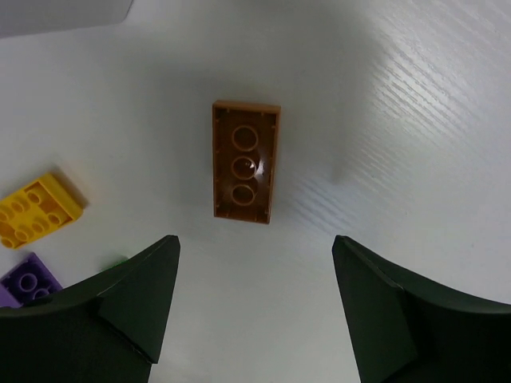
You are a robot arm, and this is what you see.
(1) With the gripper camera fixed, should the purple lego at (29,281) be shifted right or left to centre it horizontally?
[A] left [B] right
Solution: [B] right
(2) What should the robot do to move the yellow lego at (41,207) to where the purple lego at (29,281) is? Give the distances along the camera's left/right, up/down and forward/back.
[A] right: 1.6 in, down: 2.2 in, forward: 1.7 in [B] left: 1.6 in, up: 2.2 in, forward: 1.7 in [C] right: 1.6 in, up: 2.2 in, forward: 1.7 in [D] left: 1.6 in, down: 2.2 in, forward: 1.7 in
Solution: [D] left: 1.6 in, down: 2.2 in, forward: 1.7 in
